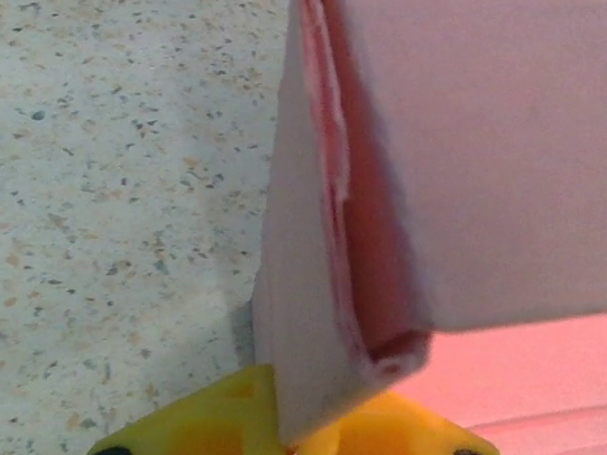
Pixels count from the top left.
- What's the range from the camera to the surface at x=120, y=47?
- 16.0 cm
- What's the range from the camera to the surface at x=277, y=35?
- 18.7 cm
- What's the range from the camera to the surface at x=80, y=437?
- 10.8 cm
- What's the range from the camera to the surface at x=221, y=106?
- 16.3 cm
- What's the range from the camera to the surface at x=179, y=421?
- 7.0 cm
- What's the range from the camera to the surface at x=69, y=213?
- 13.0 cm
